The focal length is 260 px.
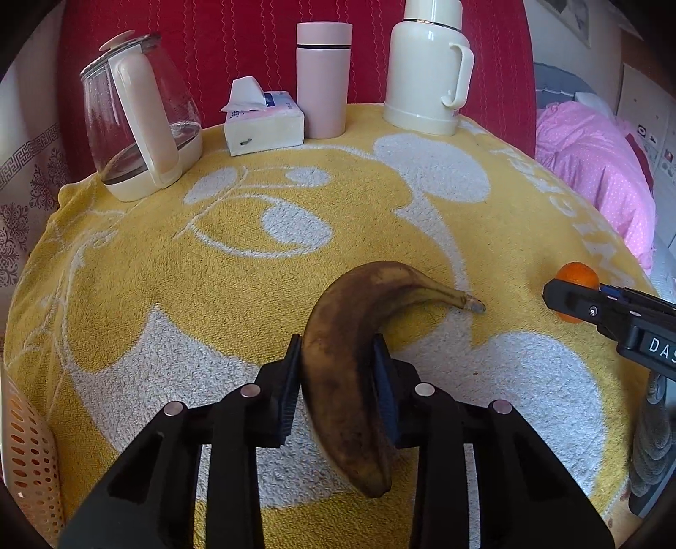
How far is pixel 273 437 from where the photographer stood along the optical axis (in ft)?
0.214

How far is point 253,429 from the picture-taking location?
2.58 inches

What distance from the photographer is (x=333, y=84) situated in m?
0.247

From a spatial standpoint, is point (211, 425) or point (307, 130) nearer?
point (211, 425)

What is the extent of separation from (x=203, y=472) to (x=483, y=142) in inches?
20.05

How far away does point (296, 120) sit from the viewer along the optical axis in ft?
0.854

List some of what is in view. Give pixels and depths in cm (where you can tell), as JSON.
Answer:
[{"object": "perforated basket", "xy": [29, 456]}, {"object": "brown banana", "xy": [358, 358], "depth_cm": 10.2}]

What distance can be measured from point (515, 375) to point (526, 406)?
0.021 metres

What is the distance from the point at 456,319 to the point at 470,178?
184mm

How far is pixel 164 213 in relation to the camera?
199 mm

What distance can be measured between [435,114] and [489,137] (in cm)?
13.2

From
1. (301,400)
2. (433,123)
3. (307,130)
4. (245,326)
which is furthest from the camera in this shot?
(433,123)

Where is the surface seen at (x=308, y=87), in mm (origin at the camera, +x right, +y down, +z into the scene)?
(-32, -226, 249)

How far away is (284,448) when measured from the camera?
0.320 feet

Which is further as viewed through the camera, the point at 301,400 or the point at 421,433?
the point at 301,400

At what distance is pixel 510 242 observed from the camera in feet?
0.600

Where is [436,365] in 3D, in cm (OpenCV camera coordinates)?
(5.3, 4.7, 12.3)

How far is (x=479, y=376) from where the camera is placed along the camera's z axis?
0.117 m
